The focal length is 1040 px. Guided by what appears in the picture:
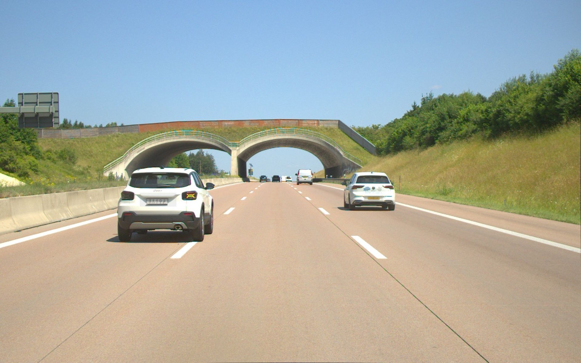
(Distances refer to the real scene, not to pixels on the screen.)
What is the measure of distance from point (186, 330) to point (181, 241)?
11803 millimetres

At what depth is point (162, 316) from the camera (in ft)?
35.0

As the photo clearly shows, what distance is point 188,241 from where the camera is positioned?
849 inches

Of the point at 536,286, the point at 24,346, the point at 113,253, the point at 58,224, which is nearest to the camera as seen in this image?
the point at 24,346

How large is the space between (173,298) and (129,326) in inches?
82.9

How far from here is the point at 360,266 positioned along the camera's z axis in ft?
52.7

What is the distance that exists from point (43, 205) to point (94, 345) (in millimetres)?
19545

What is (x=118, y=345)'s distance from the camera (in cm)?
893

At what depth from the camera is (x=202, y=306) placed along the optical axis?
451 inches

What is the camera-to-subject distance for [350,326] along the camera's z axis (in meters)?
10.1

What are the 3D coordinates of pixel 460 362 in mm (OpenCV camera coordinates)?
(1371, 1462, 8256)

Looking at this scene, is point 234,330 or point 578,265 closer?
point 234,330

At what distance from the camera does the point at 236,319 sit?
1045cm

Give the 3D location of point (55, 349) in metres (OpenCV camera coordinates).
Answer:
(-1.97, 1.44, 8.75)

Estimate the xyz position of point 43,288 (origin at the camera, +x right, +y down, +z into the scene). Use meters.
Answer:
(-3.10, 1.39, 13.09)

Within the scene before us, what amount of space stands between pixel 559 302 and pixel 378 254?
6674 millimetres

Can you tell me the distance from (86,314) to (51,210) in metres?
18.4

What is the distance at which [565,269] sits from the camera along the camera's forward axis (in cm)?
1595

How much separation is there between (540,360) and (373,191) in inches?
1131

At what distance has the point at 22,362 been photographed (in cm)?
819

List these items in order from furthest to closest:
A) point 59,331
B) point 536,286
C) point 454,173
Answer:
point 454,173
point 536,286
point 59,331

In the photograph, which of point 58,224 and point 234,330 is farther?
point 58,224
